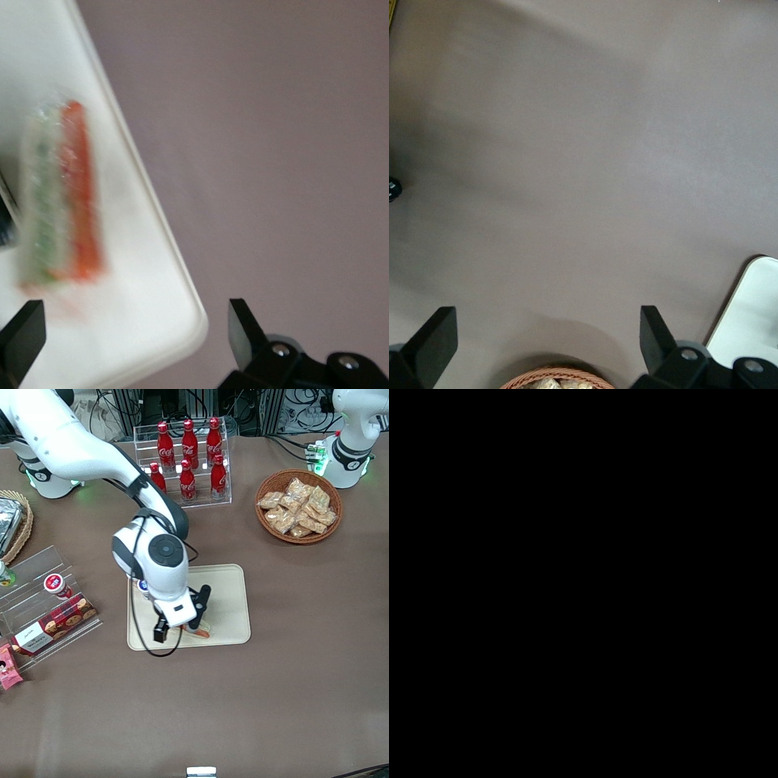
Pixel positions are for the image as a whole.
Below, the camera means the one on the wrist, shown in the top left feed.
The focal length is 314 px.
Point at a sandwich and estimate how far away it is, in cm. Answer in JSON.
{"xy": [62, 195], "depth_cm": 22.7}
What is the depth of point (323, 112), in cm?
29.7
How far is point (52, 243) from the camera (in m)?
0.223
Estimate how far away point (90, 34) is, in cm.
25.2
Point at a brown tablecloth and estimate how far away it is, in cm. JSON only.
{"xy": [285, 146], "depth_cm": 29.7}
